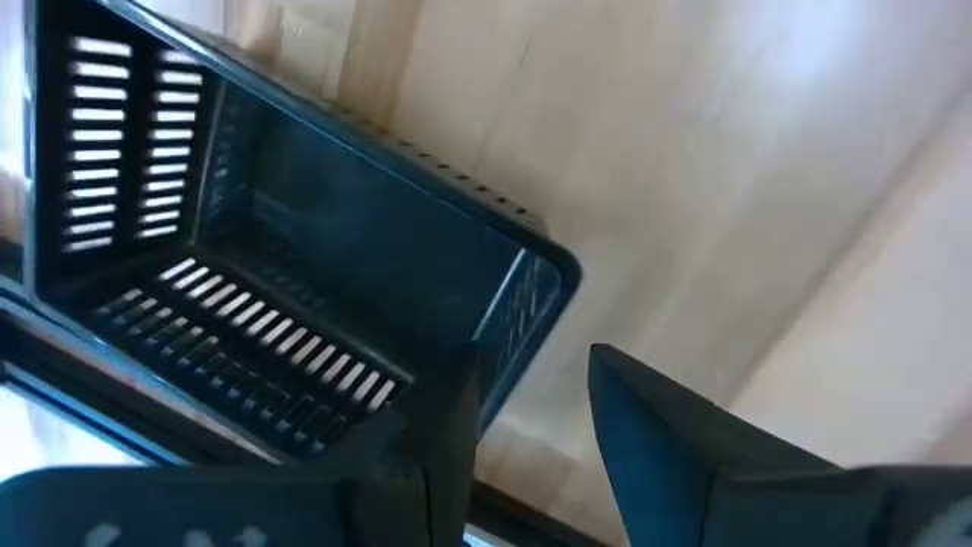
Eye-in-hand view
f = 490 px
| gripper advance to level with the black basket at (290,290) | 10 cm. |
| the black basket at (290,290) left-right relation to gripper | Left. |
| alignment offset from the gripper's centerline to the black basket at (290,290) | Left: 10 cm / down: 2 cm. |
